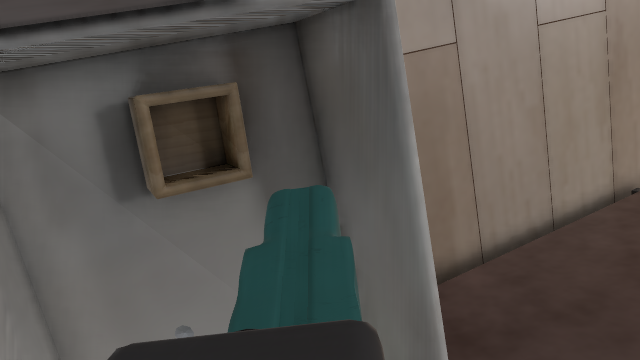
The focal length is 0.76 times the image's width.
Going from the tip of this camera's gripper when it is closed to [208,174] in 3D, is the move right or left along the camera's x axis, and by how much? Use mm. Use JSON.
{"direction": "left", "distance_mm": 88}

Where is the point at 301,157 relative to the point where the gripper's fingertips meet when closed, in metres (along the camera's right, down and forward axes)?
(-0.014, -0.037, 0.329)

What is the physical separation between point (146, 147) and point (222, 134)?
0.081 m

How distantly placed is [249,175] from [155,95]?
0.097 meters

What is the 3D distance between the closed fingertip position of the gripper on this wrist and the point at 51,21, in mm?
187

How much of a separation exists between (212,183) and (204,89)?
75mm

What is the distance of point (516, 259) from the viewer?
2.132 ft

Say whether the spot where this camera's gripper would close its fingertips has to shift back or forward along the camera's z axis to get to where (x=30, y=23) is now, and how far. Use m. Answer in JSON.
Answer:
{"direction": "forward", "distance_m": 0.085}

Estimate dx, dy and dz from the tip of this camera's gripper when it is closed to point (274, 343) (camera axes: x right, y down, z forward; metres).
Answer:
(-0.001, 0.003, -0.105)

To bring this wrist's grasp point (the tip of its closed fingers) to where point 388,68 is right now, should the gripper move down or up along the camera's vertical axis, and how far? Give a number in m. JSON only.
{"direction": "up", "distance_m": 0.094}

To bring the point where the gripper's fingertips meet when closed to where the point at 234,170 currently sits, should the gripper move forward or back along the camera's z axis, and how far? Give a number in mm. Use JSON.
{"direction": "forward", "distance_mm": 249}

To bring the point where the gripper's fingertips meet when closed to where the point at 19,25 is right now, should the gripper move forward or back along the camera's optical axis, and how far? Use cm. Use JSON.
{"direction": "forward", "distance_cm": 8.5}

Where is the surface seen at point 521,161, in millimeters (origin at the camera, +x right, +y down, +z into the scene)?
(297, -27, 721)

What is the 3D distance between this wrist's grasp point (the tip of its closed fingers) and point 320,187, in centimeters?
1.6

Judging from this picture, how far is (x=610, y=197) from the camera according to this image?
827mm

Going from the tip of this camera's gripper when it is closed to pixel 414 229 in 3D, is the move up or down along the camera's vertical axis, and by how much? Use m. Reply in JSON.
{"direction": "down", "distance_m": 0.024}

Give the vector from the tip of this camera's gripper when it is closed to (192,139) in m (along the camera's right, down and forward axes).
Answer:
(-0.107, -0.050, 0.270)

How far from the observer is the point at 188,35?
1.245 feet

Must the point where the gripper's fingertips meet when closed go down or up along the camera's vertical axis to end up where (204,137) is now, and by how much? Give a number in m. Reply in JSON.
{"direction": "up", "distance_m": 0.052}

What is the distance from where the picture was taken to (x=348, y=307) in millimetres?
101
